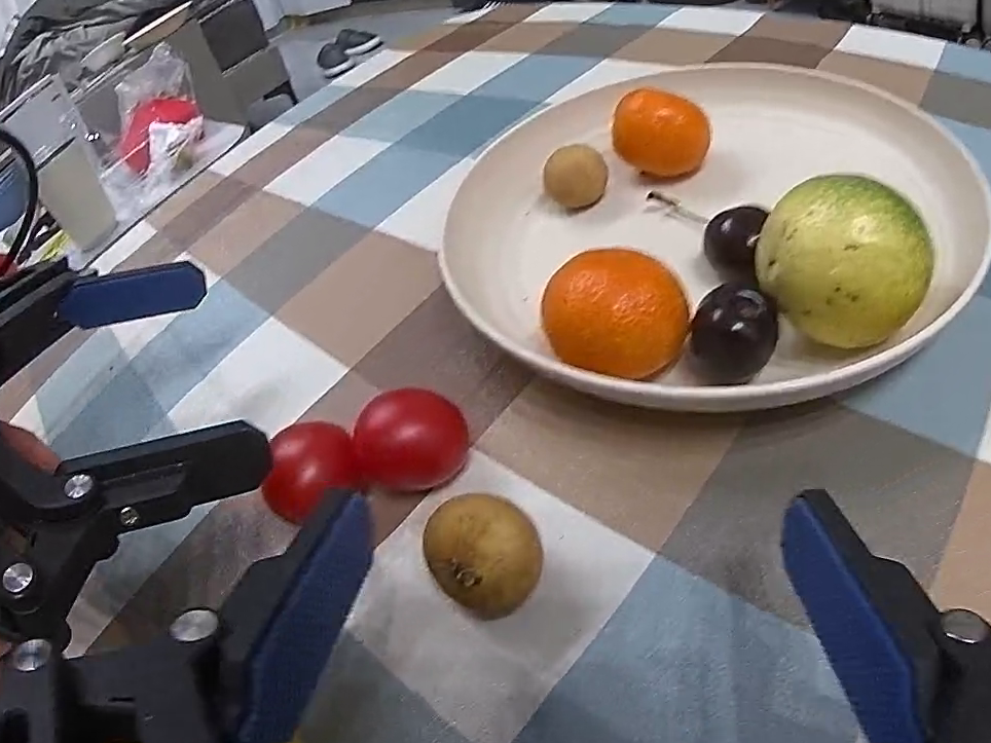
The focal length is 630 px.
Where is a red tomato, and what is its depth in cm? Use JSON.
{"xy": [411, 440], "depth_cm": 15.8}
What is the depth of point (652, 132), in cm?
22.7
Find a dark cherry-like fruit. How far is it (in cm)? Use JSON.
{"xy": [737, 324], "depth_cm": 15.3}
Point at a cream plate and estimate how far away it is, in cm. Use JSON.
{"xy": [782, 124], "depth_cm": 25.2}
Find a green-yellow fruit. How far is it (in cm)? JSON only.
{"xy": [845, 254], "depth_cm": 14.1}
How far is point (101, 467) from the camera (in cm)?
10.8
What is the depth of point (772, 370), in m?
0.17
